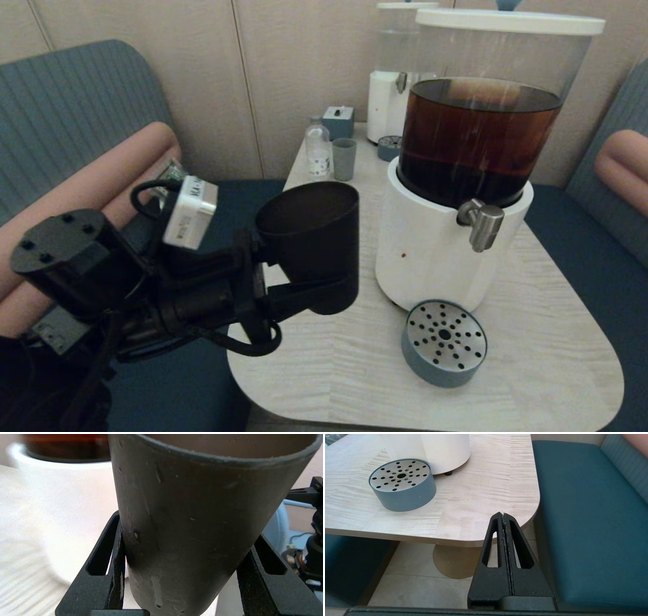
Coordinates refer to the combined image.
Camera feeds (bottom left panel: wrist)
depth from camera for the cup located at x=202, y=501
Use mm.
53 millimeters.
How much distance separates the camera from pixel x=104, y=510, in mm?
297 millimeters.
Please compare pixel x=298, y=589 and pixel x=74, y=537 and say which is nearer to the camera.
Pixel x=298, y=589.
What distance is pixel x=95, y=496 from the camera at, in mm?
282 millimeters.
How far from the camera would you say pixel x=73, y=555 is, in mm?
349 millimeters.
